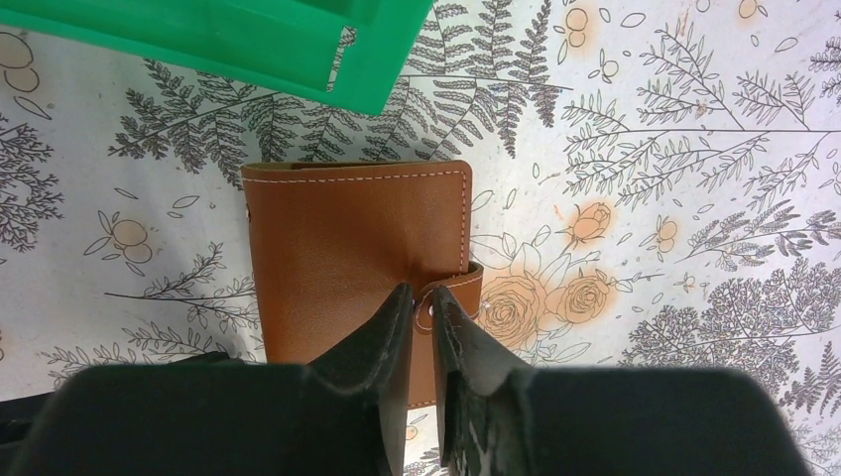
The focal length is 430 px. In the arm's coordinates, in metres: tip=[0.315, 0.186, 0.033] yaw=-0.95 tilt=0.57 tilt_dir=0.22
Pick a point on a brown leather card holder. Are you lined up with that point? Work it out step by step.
Brown leather card holder: at (360, 225)
Where the gripper would land: (416, 283)
Offset right in the picture ~ -0.019 m
Offset up in the picture ~ 0.025 m
Picture right, in the arm's axes = (cos(yaw), sin(yaw)) = (cos(-0.95), sin(-0.95)) = (0.582, -0.813)
Picture up, in the arm's axes = (-sin(yaw), cos(yaw)) = (0.813, 0.582)
Move = offset right * picture right + offset up * picture up = -0.019 * (0.582, -0.813) + 0.025 * (0.813, 0.582) = (0.009, 0.030) m
New position = tip + move = (0.315, 0.186) + (0.009, 0.030) = (0.324, 0.216) m
Length of the move = sqrt(0.009**2 + 0.030**2) = 0.031 m
Lined up (within 0.02 m)? 0.031 >= 0.02, so no
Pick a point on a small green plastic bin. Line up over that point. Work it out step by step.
Small green plastic bin: at (261, 42)
Where the gripper would land: (416, 283)
Offset right in the picture ~ -0.042 m
Offset up in the picture ~ 0.079 m
Picture right, in the arm's axes = (cos(yaw), sin(yaw)) = (cos(-0.95), sin(-0.95)) = (0.582, -0.813)
Picture up, in the arm's axes = (-sin(yaw), cos(yaw)) = (0.813, 0.582)
Move = offset right * picture right + offset up * picture up = -0.042 * (0.582, -0.813) + 0.079 * (0.813, 0.582) = (0.040, 0.080) m
New position = tip + move = (0.315, 0.186) + (0.040, 0.080) = (0.355, 0.266) m
Length of the move = sqrt(0.040**2 + 0.080**2) = 0.089 m
Lined up to begin with (within 0.02 m)? 0.089 >= 0.02, so no
